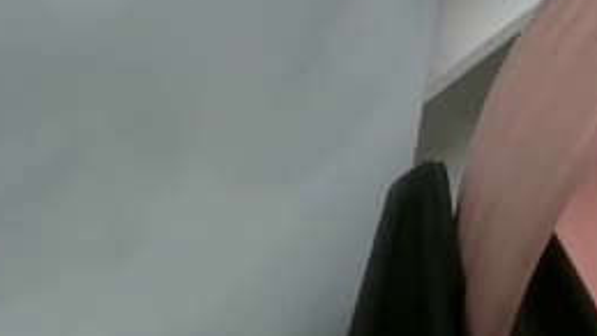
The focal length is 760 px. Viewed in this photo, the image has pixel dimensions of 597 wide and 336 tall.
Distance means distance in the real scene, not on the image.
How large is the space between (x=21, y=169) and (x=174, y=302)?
0.364 ft

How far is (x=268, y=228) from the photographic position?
12.53 inches

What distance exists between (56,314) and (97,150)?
0.064 m

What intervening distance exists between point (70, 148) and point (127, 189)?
3.0 cm

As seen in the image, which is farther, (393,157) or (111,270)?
(393,157)

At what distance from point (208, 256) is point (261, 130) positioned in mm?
58

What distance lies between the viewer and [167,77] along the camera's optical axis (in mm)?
222

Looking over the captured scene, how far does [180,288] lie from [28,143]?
111 millimetres

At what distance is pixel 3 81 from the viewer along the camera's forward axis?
0.186 metres

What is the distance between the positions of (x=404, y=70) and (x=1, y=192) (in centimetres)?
17.7

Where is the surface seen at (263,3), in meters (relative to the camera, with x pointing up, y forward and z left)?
(0.048, 0.232, 0.009)

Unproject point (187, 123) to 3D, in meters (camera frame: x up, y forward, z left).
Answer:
(0.013, 0.240, 0.032)

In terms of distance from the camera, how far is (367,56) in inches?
11.59

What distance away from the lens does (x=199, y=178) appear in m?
0.263

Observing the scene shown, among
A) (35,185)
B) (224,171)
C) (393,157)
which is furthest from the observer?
(393,157)

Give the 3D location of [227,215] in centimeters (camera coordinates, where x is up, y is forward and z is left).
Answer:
(-1.8, 28.9, 2.5)

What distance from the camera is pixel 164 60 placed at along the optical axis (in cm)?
21.7

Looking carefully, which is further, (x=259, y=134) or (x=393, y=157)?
(x=393, y=157)

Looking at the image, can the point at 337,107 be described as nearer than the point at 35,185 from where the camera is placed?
No

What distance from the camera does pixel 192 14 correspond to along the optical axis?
215 millimetres

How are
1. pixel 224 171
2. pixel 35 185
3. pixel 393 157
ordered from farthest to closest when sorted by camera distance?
pixel 393 157 → pixel 224 171 → pixel 35 185

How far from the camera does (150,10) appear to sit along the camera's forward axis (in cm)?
20.3

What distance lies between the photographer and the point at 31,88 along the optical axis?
0.631 ft
